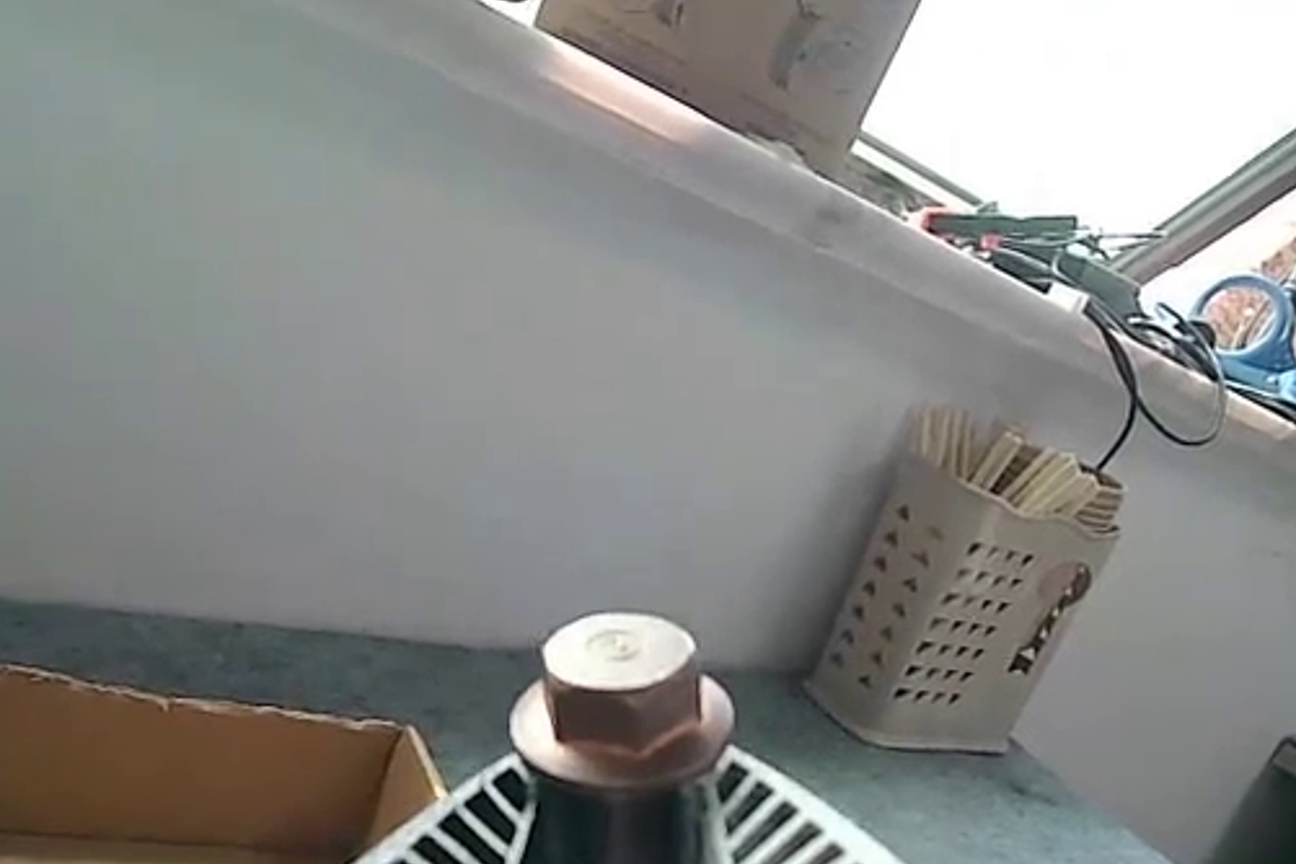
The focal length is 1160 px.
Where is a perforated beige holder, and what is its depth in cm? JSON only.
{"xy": [966, 591], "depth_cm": 60.0}
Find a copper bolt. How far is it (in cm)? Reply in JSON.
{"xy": [619, 720], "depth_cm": 11.1}
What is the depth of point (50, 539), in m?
0.447
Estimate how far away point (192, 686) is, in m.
0.445
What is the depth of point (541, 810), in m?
0.116
